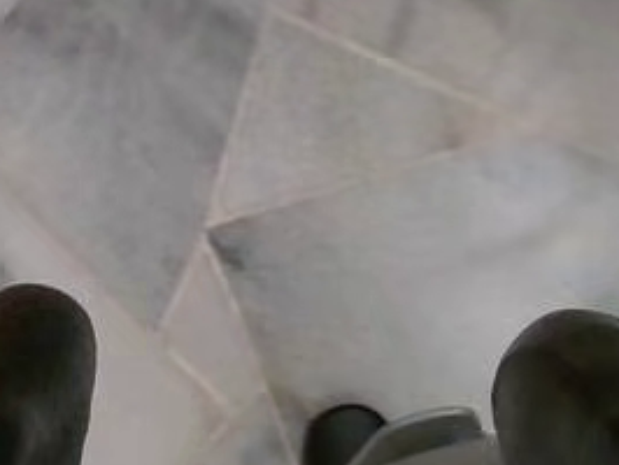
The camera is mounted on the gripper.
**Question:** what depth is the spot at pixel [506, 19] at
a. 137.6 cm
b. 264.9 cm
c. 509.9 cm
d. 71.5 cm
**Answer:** d

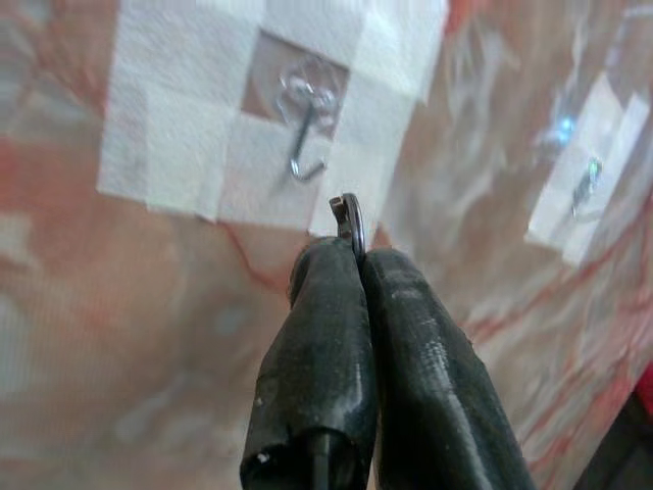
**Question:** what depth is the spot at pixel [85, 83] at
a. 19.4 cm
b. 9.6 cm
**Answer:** b

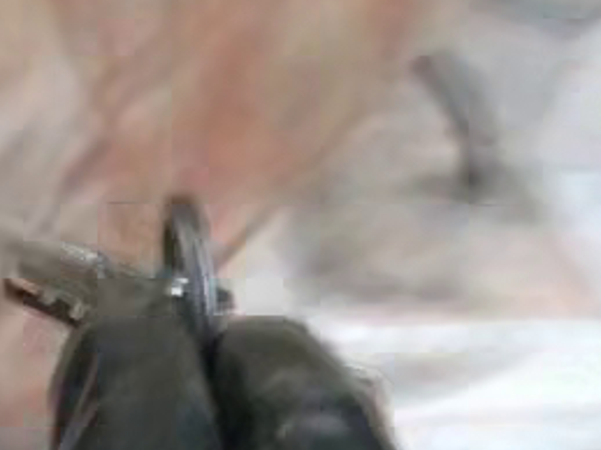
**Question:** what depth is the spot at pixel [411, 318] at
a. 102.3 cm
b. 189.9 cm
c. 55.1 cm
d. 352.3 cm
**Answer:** a

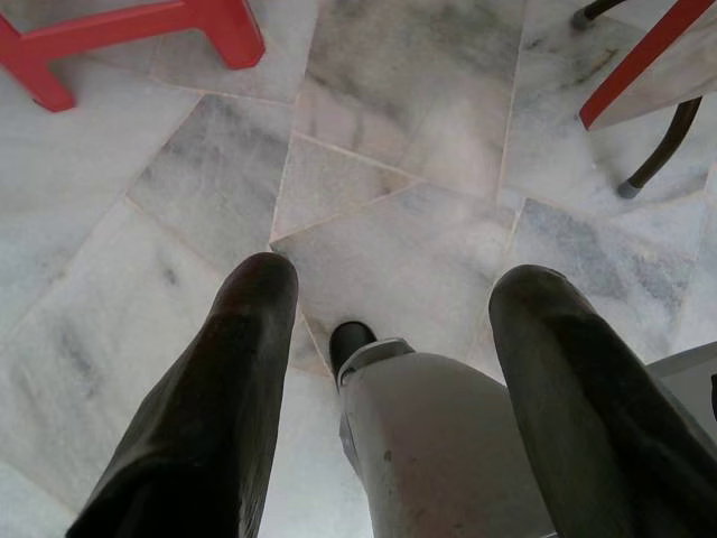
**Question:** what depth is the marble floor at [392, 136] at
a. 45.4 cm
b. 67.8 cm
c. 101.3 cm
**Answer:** b

